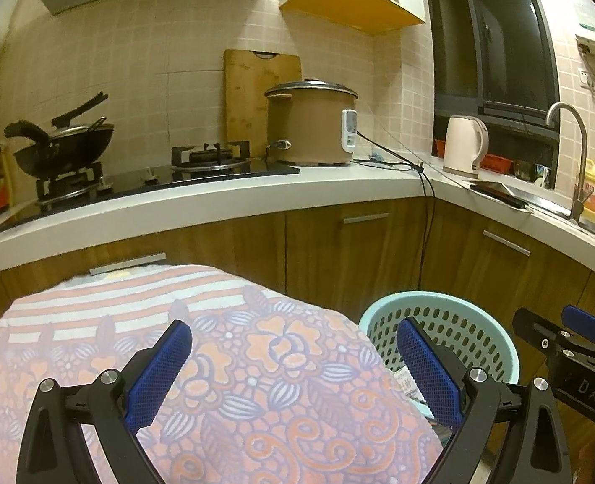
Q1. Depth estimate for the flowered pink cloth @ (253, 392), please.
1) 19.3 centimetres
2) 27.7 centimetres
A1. 1) 19.3 centimetres

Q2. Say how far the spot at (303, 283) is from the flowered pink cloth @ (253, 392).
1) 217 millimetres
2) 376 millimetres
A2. 2) 376 millimetres

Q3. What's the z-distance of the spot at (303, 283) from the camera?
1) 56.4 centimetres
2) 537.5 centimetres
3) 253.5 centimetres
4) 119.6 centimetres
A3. 1) 56.4 centimetres

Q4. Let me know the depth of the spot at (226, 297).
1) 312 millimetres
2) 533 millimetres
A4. 1) 312 millimetres

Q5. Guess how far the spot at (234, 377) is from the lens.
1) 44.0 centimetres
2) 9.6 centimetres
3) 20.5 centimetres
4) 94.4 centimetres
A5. 3) 20.5 centimetres

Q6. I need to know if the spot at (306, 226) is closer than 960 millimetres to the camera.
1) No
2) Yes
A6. 2) Yes

